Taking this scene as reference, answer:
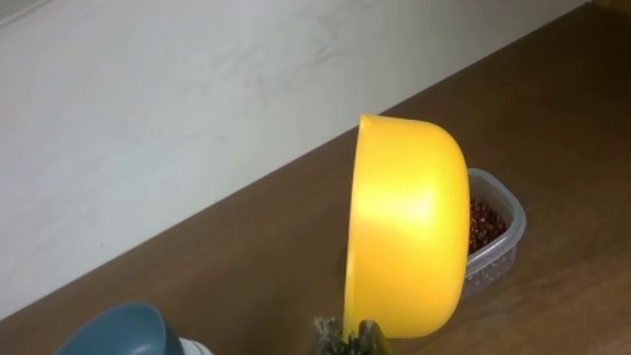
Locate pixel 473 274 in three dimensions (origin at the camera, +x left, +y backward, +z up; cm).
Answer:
(-14.8, -41.2, -9.1)

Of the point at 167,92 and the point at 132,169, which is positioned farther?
the point at 132,169

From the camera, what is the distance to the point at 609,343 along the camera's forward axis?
0.359m

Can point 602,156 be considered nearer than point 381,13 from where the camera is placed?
Yes

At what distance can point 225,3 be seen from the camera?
61.8 centimetres

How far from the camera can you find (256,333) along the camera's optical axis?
0.539 meters

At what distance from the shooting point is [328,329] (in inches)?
3.40

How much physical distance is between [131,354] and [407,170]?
52.5 centimetres

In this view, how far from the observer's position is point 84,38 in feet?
1.984

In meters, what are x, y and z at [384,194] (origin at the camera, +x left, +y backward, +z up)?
(-0.016, -0.101, -0.004)

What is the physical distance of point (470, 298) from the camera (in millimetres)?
447

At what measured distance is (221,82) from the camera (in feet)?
2.215

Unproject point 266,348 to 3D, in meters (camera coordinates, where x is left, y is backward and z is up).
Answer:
(0.055, -0.518, -0.194)

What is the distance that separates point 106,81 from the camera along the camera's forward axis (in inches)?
25.18

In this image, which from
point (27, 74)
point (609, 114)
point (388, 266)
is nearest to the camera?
point (388, 266)

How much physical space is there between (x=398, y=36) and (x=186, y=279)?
48.3 cm

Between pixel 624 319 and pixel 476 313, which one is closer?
pixel 624 319

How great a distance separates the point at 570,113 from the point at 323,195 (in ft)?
1.176

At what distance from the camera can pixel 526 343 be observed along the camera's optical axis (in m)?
0.392

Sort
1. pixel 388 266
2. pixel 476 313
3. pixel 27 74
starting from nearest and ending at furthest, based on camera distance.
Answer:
pixel 388 266
pixel 476 313
pixel 27 74

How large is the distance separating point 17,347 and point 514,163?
783mm

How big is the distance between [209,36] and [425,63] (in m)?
0.342

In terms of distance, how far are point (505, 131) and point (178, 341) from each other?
1.570 feet
